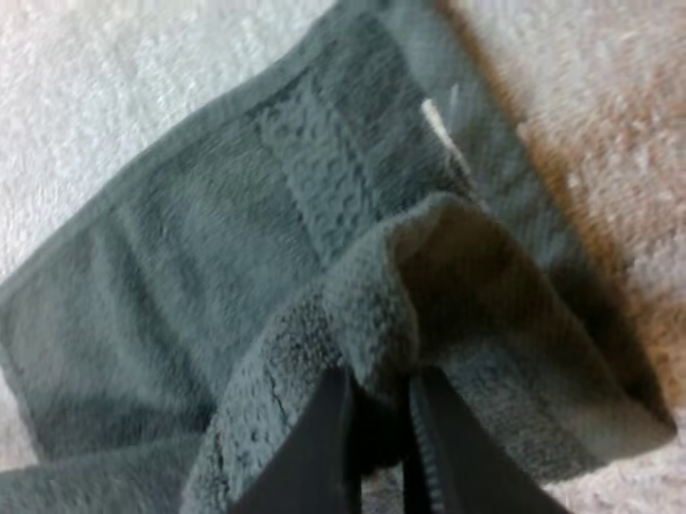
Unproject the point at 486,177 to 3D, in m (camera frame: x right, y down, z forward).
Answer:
(0.027, -0.018, 0.130)

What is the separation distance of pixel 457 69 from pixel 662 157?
0.053m

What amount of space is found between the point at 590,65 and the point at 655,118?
0.78 inches

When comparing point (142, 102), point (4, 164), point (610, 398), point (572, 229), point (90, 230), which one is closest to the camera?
point (610, 398)

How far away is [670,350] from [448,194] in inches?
2.93

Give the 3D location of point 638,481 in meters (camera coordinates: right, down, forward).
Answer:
(0.075, 0.056, 0.171)

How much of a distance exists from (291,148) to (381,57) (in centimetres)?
3.1

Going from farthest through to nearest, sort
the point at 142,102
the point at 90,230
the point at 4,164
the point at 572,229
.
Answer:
the point at 4,164, the point at 142,102, the point at 90,230, the point at 572,229

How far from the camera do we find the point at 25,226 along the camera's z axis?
303 millimetres

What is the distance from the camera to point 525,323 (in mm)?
125

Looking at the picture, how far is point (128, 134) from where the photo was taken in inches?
9.95

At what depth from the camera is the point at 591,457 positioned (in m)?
0.123

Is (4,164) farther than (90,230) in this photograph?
Yes

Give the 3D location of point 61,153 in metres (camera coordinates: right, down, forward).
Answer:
(-0.122, -0.048, 0.278)

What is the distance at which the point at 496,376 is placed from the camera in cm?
12.7

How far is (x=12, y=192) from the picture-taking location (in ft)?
0.995

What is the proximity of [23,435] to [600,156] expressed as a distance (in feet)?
0.773

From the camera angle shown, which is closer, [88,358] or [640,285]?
[640,285]

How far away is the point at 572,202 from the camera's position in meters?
0.165

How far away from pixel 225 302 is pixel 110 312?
0.160 ft

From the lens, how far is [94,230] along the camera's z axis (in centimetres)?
19.9

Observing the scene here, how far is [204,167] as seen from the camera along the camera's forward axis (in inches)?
6.75

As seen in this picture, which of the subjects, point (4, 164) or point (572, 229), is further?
point (4, 164)
